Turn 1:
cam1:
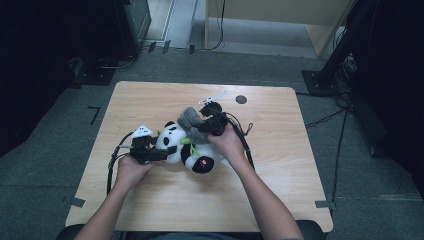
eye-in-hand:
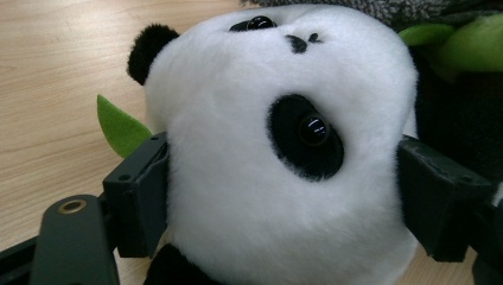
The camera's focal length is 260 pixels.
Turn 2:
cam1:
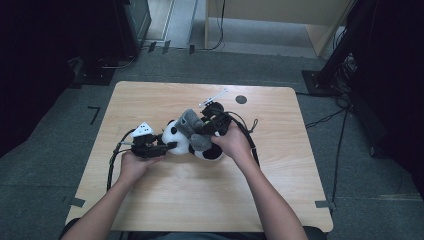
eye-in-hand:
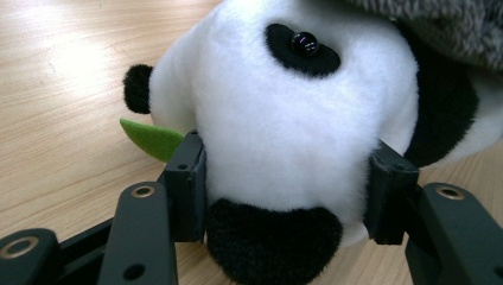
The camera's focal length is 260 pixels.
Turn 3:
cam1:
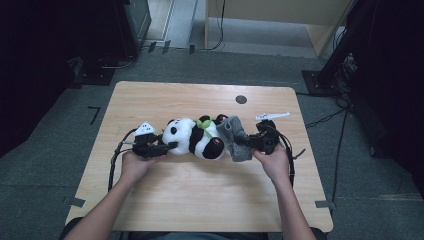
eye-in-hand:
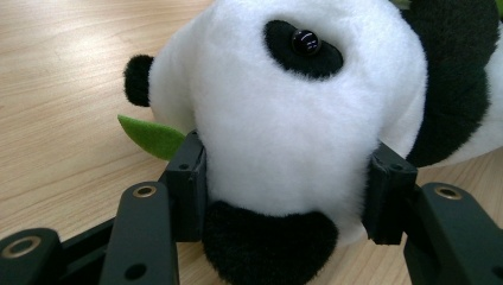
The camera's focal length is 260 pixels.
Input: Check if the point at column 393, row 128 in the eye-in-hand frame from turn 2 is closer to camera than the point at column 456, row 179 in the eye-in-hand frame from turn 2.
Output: yes
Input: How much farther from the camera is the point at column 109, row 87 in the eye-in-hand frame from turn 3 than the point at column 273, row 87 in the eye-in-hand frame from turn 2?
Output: 9.6 cm
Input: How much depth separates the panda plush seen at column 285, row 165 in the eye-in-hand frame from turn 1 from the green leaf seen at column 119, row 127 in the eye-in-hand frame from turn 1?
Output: 4.0 cm
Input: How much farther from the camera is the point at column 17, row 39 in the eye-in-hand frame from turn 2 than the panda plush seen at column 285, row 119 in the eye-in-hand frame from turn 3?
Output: 11.4 cm
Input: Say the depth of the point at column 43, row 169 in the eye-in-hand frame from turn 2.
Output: 13.9 cm
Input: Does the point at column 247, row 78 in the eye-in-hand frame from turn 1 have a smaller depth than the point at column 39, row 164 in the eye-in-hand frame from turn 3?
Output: yes
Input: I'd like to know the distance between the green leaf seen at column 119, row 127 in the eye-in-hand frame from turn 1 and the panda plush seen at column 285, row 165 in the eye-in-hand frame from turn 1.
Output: 8.2 cm
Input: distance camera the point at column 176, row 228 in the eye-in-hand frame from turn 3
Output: 7.8 cm
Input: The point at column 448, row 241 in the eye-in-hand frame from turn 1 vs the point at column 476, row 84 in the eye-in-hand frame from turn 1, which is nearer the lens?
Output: the point at column 448, row 241 in the eye-in-hand frame from turn 1
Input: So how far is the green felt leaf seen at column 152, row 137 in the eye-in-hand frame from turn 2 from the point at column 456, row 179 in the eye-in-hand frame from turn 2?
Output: 24.6 cm
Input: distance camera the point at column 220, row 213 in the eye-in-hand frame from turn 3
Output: 8.4 cm
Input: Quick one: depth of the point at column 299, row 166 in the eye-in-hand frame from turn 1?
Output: 7.8 cm
